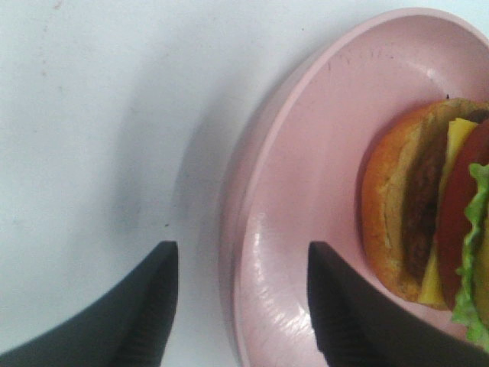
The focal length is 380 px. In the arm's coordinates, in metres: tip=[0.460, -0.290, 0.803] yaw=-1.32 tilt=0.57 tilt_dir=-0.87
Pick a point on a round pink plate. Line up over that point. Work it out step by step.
Round pink plate: pixel (306, 190)
Where the gripper would land: (188, 231)
Error right in the picture ≈ 0.057 m
Error up in the picture ≈ 0.013 m
Picture right, in the arm's axes = (cos(yaw), sin(yaw)) = (cos(-1.32), sin(-1.32)) = (0.248, -0.969)
Picture up, in the arm's axes = (-sin(yaw), cos(yaw)) = (0.969, 0.248)
Move = error right × picture right + error up × picture up = 0.057 × (0.248, -0.969) + 0.013 × (0.969, 0.248) = (0.027, -0.052) m
Target = tip + move = (0.460, -0.290) + (0.027, -0.052) = (0.487, -0.342) m
Distance to move = √(0.027² + (-0.052)²) = 0.059 m
Lined up to begin with (within 0.02 m)? 0.059 ≥ 0.02, so no
